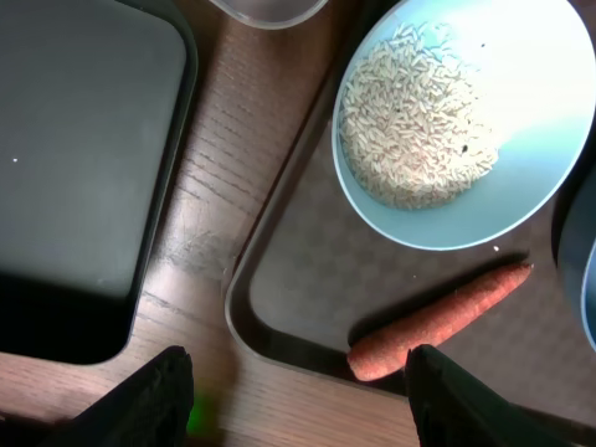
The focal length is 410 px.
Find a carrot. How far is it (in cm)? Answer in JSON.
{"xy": [430, 327], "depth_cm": 25.1}
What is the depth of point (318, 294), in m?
0.26
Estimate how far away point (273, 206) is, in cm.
22.9
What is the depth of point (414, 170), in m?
0.21
